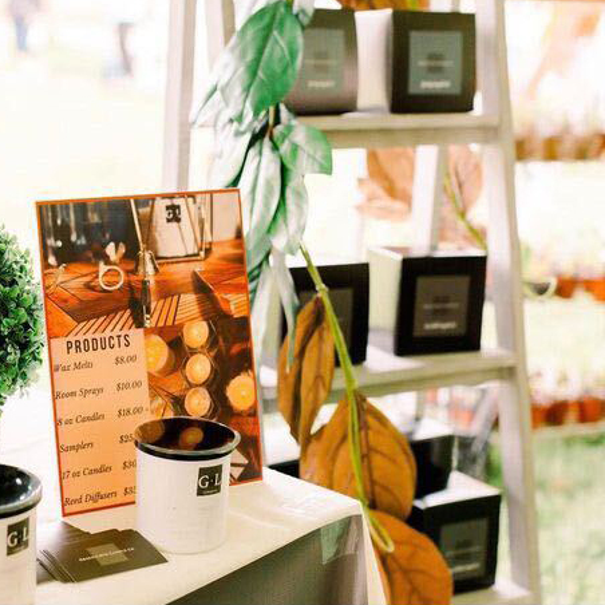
Need the printed product menu's length.
0.27 metres
How long is the white candle jar at pixel (184, 482)?
0.11 metres
Estimate the white candle jar at pixel (184, 482)'s real width, not how big it looks in the image.
0.07 metres
Can you estimate how wide the printed product menu actually is?
0.17 metres
distance camera the printed product menu
1.42 metres
